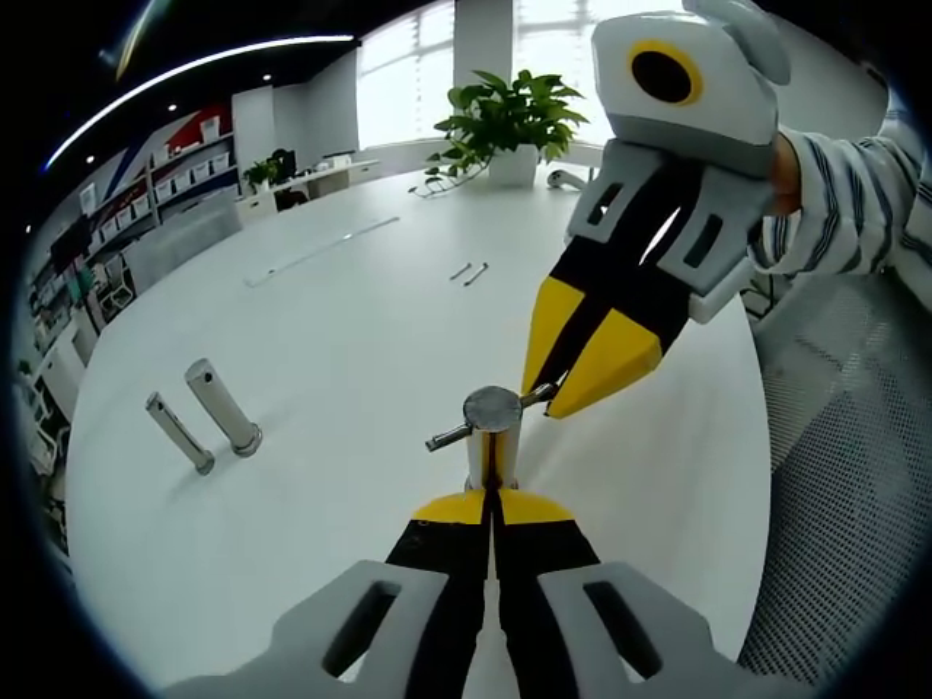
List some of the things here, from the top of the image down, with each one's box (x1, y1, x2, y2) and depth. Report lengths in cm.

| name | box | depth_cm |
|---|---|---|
| green potted plant | [424, 70, 588, 195] | 60.8 |
| green potted plant | [243, 159, 278, 194] | 198.7 |

